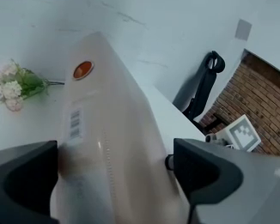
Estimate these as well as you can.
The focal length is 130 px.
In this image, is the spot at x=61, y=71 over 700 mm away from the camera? no
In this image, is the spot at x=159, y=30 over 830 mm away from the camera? no
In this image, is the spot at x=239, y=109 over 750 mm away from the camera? yes
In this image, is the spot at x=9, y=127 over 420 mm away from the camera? no
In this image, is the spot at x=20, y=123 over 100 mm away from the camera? yes
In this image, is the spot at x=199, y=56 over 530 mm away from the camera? yes
